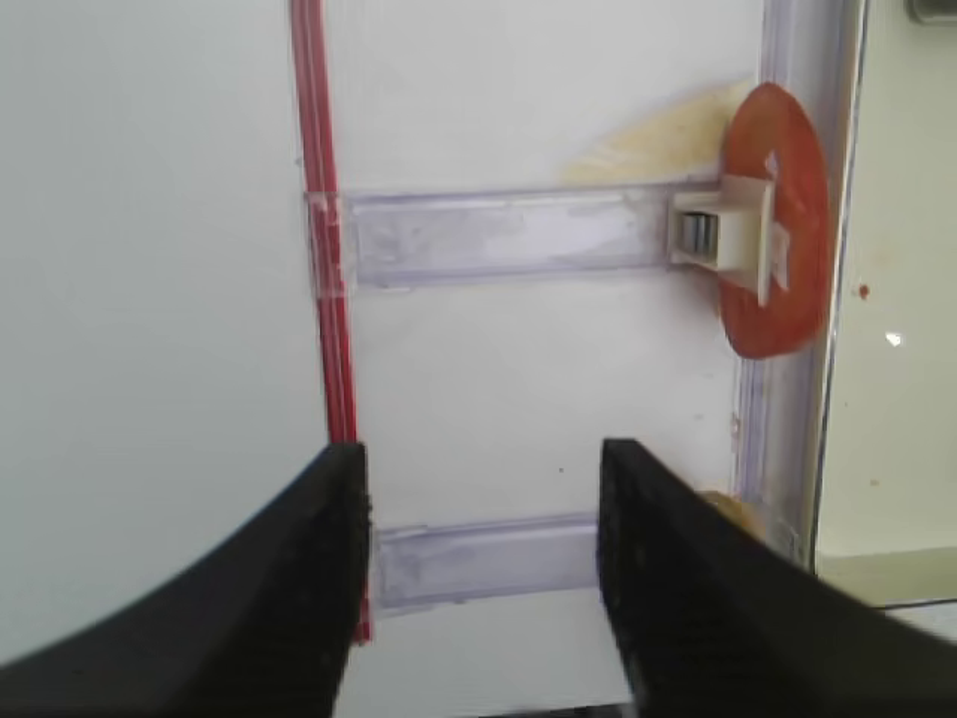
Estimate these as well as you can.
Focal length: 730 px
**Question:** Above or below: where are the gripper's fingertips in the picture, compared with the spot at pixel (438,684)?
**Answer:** Above.

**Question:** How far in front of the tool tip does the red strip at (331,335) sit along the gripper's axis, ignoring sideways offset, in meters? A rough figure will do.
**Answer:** 0.15

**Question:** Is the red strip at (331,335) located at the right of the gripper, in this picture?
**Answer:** No.

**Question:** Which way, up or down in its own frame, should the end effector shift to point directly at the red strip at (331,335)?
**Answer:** down

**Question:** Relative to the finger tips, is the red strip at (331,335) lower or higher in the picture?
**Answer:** Higher.

